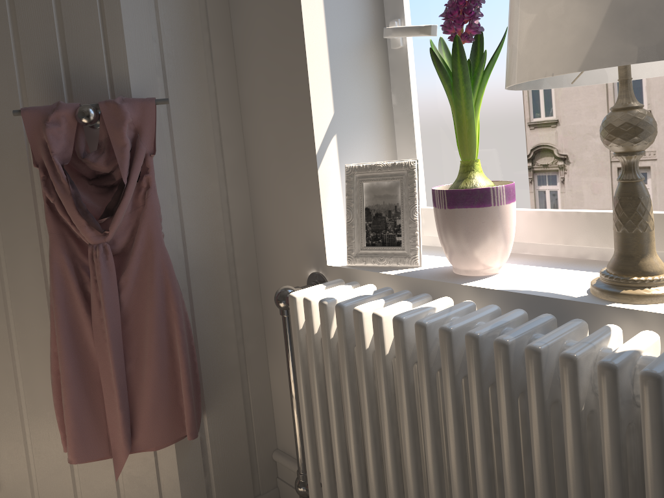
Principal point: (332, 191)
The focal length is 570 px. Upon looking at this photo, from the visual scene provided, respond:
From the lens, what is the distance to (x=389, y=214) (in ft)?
4.03

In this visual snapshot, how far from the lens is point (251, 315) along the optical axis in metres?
1.51

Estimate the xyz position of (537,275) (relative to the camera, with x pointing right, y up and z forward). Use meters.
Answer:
(0.37, -0.15, 1.03)

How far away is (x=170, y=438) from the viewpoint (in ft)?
4.41

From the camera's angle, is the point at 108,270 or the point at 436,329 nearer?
the point at 436,329

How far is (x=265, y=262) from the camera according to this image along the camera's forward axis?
149 cm

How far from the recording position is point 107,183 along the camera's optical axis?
1.31m

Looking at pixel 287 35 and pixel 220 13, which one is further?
pixel 220 13

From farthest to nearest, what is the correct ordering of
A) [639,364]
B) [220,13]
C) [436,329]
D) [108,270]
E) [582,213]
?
[220,13] > [108,270] > [582,213] > [436,329] > [639,364]

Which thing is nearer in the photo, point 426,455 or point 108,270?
point 426,455

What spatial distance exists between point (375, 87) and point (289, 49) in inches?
9.3

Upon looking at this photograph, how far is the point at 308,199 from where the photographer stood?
4.33ft

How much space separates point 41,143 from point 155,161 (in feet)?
0.79

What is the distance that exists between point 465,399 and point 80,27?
44.2 inches

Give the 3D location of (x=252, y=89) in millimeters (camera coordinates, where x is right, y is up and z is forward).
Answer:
(-200, 257, 1440)

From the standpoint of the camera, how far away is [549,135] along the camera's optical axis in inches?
44.4

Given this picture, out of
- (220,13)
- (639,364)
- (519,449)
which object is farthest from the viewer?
(220,13)

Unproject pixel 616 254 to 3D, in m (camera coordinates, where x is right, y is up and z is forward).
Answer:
(0.43, -0.10, 0.87)

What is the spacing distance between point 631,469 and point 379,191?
2.27ft

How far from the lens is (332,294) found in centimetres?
113

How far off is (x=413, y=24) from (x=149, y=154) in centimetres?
68

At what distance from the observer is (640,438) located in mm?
727

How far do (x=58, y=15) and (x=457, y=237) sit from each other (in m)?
1.02
